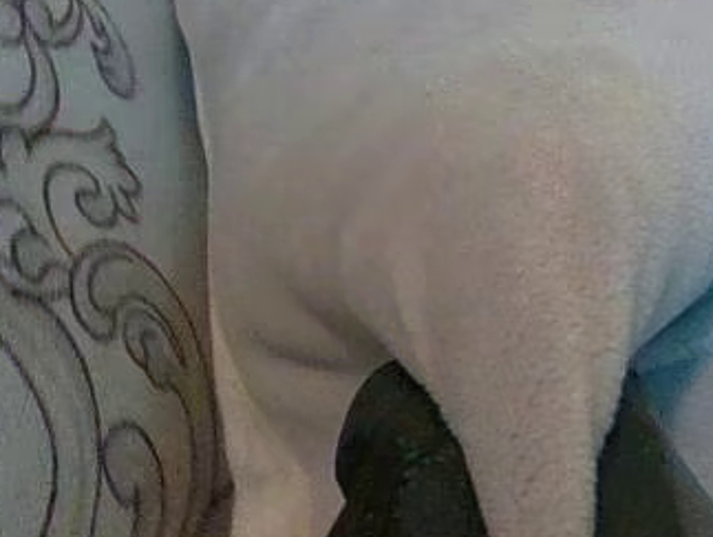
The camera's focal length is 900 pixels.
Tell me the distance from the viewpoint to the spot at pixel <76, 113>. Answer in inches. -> roughly 7.7 in
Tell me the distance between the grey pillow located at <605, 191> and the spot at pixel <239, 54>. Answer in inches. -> roughly 6.2 in
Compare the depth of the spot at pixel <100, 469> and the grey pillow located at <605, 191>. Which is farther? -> the spot at pixel <100, 469>
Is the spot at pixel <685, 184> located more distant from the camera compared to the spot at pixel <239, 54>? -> no
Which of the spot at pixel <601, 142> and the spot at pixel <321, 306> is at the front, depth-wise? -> the spot at pixel <601, 142>
